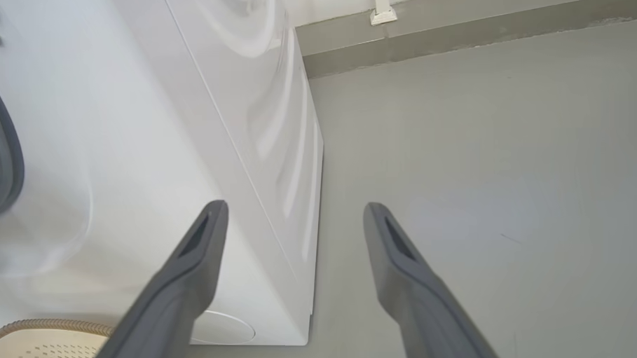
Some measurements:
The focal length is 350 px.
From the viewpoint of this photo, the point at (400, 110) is 756 mm away.
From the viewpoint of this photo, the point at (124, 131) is 203 mm away.
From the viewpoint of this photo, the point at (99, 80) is 178 mm away.
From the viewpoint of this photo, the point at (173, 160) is 218 mm away.
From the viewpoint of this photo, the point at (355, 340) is 441 mm away.
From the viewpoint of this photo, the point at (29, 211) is 301 mm away.
